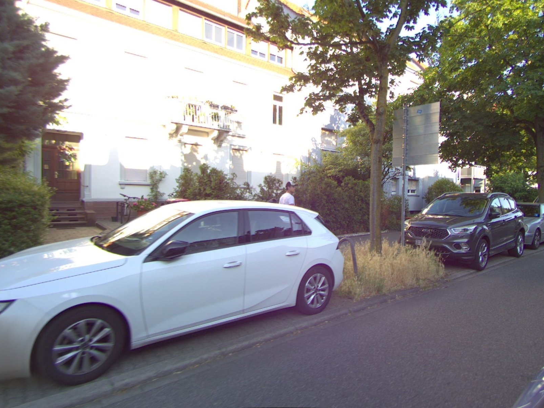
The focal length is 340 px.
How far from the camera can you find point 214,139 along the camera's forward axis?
1716 cm

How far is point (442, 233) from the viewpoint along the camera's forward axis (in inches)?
287

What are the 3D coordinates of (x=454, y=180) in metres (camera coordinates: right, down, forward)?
(17.94, -2.25, 32.54)

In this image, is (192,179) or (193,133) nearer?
(192,179)

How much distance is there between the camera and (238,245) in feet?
17.7

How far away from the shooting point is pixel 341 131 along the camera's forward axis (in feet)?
63.5

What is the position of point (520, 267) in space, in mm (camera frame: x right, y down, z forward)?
(5508, 1361, 7323)

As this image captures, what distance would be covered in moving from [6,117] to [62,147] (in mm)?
8529

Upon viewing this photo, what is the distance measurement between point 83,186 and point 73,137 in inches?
82.8

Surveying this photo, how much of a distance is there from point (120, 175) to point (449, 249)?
12.8 meters

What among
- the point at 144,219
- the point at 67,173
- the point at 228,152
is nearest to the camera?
the point at 144,219

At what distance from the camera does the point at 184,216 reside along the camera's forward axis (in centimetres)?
358

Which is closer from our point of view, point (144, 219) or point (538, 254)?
point (144, 219)

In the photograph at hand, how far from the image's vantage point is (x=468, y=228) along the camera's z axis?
23.5 ft

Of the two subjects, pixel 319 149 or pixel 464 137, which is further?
pixel 319 149

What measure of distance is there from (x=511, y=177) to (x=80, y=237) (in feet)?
124

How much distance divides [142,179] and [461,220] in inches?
505

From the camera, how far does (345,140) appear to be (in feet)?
61.8

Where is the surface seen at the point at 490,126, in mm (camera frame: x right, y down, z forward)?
(8108, -2762, 12223)

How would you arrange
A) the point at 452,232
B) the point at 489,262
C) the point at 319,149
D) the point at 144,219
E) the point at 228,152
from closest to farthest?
1. the point at 144,219
2. the point at 452,232
3. the point at 489,262
4. the point at 228,152
5. the point at 319,149

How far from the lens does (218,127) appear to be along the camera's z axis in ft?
53.3

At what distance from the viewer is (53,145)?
1387cm

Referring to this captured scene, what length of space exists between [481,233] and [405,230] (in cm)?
193
